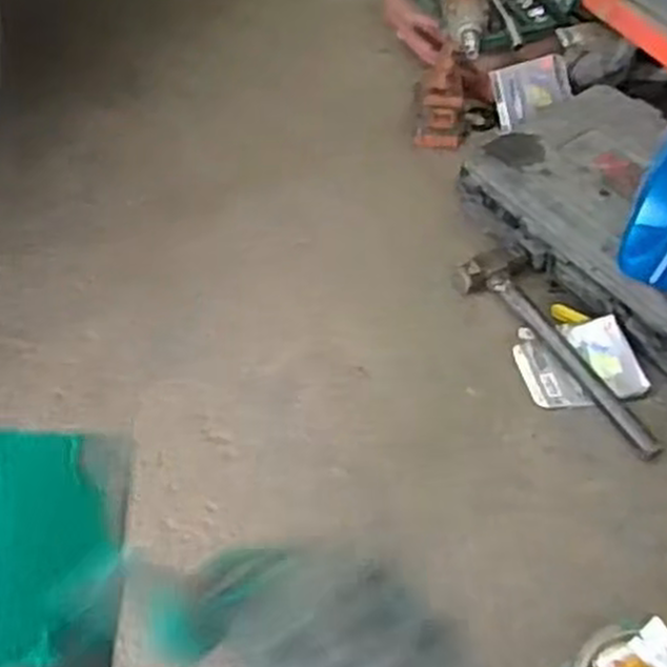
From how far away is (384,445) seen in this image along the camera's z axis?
1011 mm

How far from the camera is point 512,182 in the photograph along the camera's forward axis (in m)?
1.17

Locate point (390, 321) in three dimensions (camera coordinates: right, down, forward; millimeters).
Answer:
(72, -20, 1133)

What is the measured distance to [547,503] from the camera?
40.12 inches

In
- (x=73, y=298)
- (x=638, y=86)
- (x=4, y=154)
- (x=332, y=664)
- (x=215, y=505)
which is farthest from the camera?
(x=638, y=86)

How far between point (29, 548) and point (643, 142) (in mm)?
1262

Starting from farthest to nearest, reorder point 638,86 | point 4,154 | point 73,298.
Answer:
point 638,86 > point 4,154 > point 73,298

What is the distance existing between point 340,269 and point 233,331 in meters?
0.18

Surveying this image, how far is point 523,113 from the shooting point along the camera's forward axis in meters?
1.36

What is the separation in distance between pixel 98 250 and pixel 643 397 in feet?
2.46

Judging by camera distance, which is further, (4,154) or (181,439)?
(4,154)

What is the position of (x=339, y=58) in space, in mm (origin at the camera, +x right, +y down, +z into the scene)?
(6, -498, 1470)

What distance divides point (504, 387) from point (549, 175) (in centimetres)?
31.5

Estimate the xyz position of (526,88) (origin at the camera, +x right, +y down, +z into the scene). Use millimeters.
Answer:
(305, -398, 1356)

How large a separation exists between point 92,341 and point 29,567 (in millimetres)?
861

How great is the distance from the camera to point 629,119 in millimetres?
1310

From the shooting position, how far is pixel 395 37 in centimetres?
150.8

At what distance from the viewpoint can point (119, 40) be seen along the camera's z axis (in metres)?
1.43

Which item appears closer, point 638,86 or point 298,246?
point 298,246

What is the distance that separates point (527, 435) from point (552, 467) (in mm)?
48

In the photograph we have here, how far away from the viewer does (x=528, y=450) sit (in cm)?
105.4

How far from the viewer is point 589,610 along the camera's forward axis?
94.1 centimetres

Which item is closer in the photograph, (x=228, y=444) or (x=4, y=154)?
(x=228, y=444)
